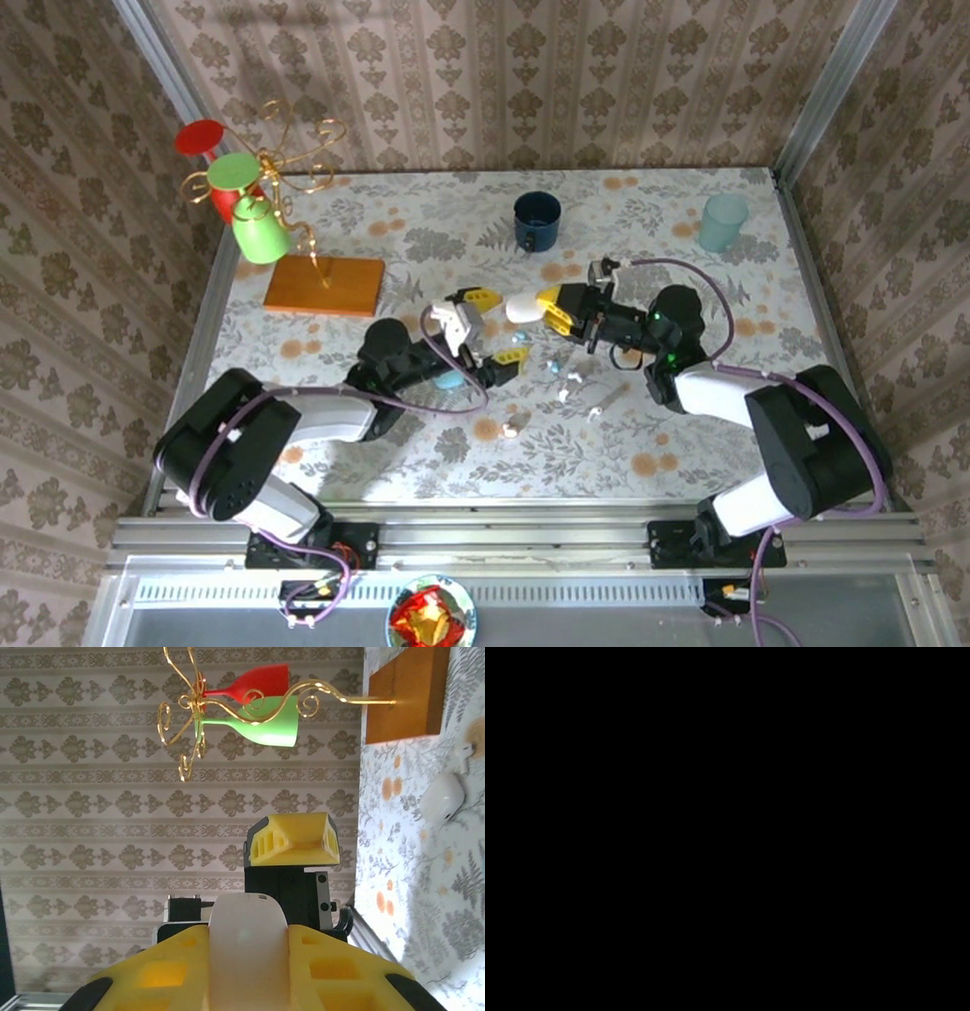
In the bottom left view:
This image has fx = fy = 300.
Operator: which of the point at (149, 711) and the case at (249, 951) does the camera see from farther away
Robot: The point at (149, 711) is farther.
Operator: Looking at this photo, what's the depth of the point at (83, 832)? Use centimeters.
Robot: Around 78.5 cm.
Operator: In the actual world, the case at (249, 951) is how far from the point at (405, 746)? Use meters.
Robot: ~0.457 m
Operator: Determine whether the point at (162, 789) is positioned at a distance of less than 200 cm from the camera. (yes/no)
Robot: yes
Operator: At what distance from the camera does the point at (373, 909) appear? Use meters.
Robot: It's roughly 0.569 m from the lens.
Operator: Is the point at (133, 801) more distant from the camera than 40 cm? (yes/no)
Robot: yes
